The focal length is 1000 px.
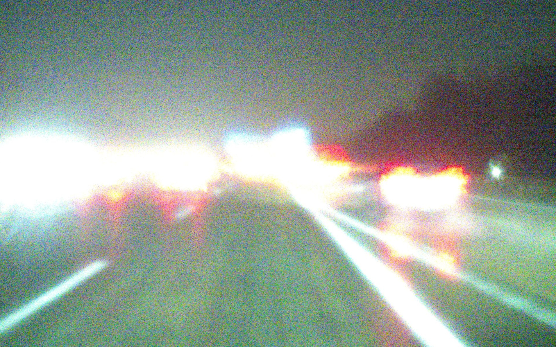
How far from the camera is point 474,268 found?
1332 cm

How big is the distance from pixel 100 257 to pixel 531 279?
5.83 meters

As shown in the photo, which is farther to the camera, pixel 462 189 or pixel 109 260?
pixel 462 189

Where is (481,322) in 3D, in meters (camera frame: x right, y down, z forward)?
(1.87, 1.36, 9.15)

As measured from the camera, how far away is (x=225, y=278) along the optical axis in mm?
11896

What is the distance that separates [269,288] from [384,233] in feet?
28.0

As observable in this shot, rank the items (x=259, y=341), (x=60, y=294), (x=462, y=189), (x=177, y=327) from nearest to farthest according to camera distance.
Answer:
1. (x=259, y=341)
2. (x=177, y=327)
3. (x=60, y=294)
4. (x=462, y=189)

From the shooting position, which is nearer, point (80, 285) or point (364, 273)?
point (80, 285)

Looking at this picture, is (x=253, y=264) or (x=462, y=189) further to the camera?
(x=462, y=189)

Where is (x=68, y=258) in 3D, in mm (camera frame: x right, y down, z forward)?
(-3020, 1215, 14338)

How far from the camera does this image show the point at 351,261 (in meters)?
14.5

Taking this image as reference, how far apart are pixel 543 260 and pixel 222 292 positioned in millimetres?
5976

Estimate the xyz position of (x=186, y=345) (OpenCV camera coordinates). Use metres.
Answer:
(-0.73, 1.36, 7.89)

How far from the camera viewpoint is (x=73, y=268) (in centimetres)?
1309

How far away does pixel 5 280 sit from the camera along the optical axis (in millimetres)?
12093

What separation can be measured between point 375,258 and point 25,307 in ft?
20.2

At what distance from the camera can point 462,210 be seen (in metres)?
23.9

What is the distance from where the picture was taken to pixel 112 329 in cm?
856

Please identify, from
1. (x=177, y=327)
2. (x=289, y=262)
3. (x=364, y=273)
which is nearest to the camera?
(x=177, y=327)

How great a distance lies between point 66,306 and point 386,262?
5.20 metres

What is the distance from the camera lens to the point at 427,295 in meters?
10.2

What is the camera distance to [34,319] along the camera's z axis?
919cm

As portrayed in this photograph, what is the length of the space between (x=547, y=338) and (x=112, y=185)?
4063cm
